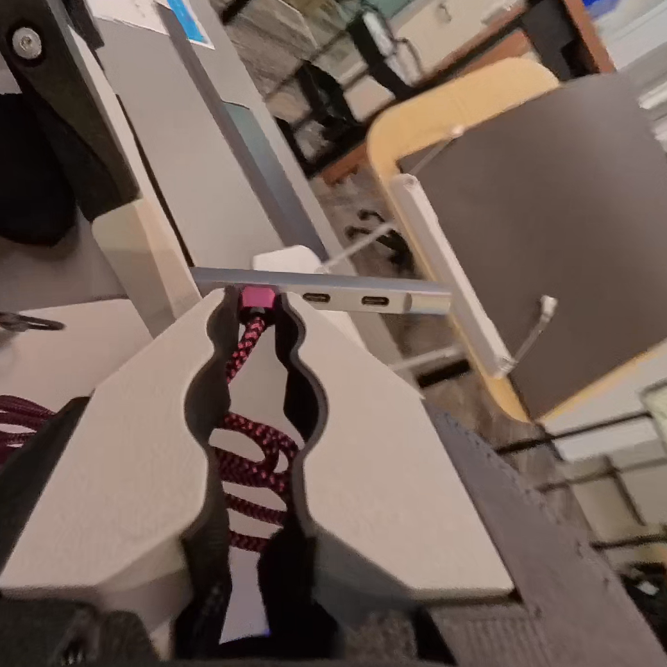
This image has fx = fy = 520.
- direct distance the surface at 263,262–the surface at 324,306: 42.2cm
- camera-nearest of the surface at 274,549 and the surface at 29,611: The surface at 29,611
- the surface at 324,306 distance from lens: 16.2cm
- nearest pick (the surface at 24,141, the surface at 263,262): The surface at 24,141
- camera range to the surface at 387,348: 78.5cm
